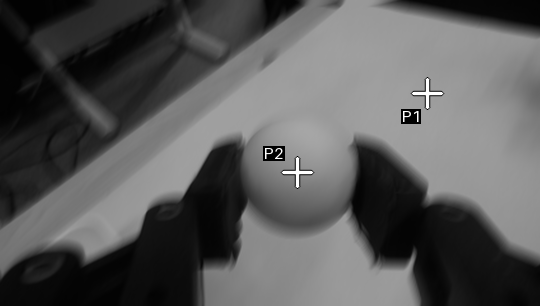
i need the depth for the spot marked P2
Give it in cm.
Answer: 8.4
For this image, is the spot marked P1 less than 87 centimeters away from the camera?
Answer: yes
